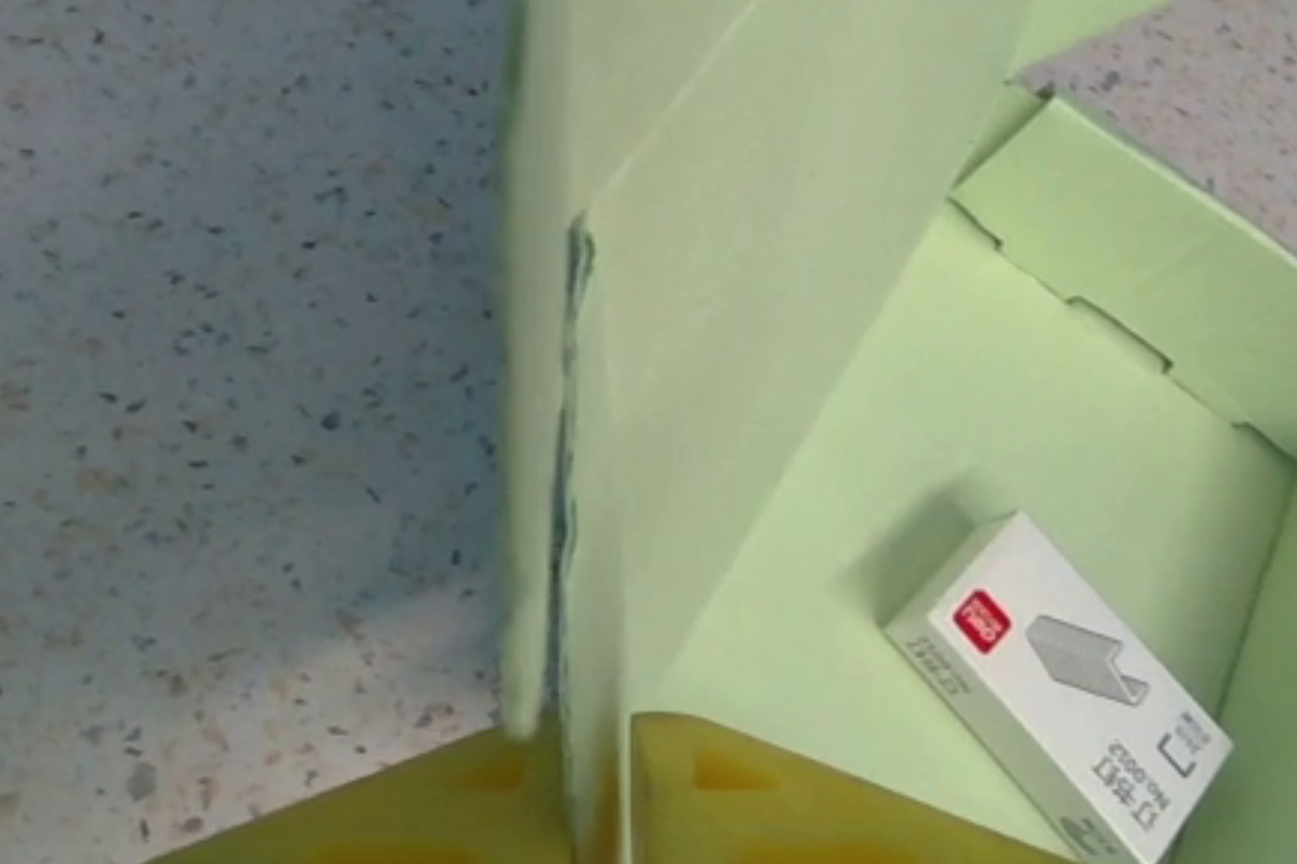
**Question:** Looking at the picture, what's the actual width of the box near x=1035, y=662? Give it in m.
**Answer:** I'd estimate 0.03 m.

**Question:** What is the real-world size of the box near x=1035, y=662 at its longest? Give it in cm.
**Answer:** Roughly 6 cm at its longest.

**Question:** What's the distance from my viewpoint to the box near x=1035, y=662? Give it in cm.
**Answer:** The camera is 20 cm from the box near x=1035, y=662.

